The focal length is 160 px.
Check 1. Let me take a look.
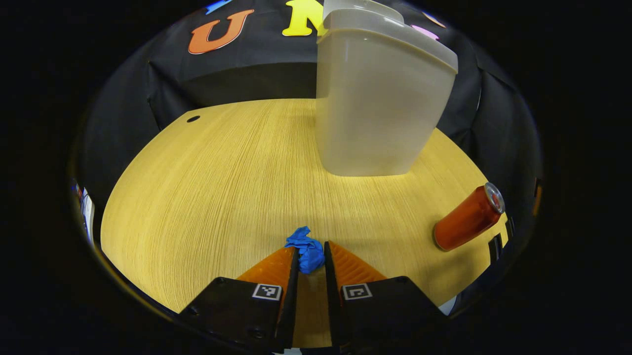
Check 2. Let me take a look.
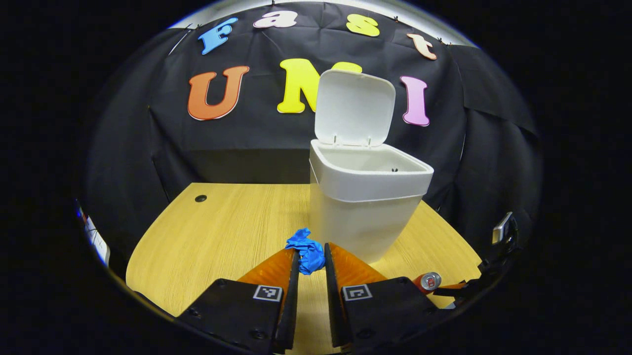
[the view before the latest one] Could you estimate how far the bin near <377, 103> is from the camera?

Somewhere near 0.164 m.

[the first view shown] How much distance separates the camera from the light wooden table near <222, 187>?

I'd estimate 0.231 m.

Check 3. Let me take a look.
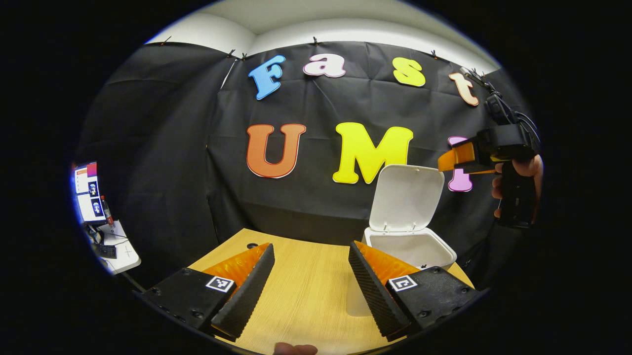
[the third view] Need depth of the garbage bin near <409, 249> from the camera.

It's roughly 0.342 m from the lens.

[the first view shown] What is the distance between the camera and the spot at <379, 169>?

Roughly 0.264 m.

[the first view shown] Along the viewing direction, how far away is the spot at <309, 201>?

Looks like 0.227 m.

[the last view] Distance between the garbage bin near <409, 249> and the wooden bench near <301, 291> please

Roughly 0.378 m in a straight line.

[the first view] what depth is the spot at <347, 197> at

About 0.235 m.

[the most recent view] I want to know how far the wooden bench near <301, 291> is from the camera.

The wooden bench near <301, 291> sits about 0.411 m away.

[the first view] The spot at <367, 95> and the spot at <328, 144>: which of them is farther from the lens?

That's the spot at <328, 144>.

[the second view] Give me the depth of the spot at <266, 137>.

Maybe 0.608 m.

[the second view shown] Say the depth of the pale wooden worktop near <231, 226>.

It's about 0.436 m away.

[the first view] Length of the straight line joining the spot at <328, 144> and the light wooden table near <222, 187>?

Looks like 0.190 m.

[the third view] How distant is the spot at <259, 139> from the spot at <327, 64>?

roughly 0.563 m

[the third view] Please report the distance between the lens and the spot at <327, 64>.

Close to 0.598 m.

